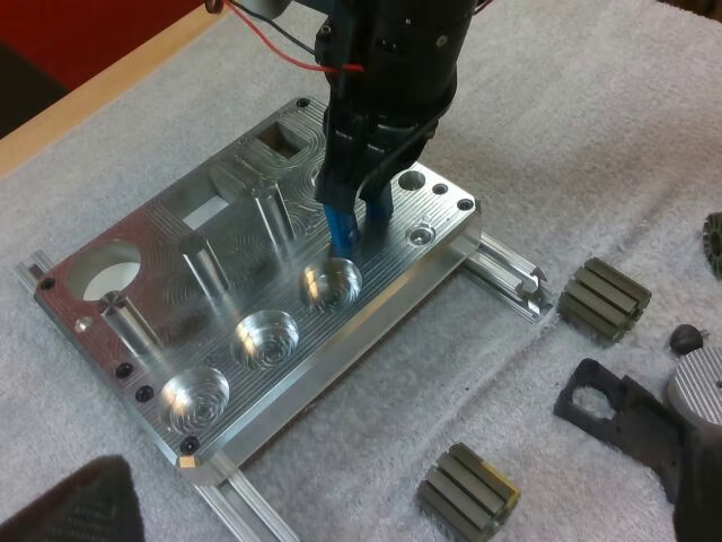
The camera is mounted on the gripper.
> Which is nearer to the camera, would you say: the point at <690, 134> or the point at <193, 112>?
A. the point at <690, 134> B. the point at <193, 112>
A. the point at <690, 134>
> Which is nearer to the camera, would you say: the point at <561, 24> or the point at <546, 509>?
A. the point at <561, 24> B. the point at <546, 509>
B. the point at <546, 509>
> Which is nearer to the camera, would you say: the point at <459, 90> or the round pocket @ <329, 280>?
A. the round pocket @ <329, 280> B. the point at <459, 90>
A. the round pocket @ <329, 280>
